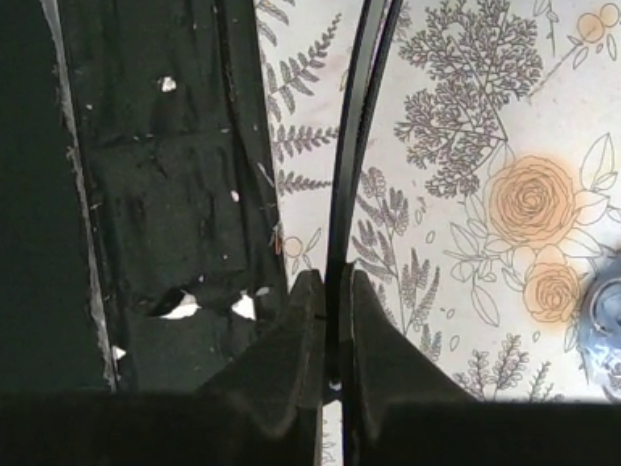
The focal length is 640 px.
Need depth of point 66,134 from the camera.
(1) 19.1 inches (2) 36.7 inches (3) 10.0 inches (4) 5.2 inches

3

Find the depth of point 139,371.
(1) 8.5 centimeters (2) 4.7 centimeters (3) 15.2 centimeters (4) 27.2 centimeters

4

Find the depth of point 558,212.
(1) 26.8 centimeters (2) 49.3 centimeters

1

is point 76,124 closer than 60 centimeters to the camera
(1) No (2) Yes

2

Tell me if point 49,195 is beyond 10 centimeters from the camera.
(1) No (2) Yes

2

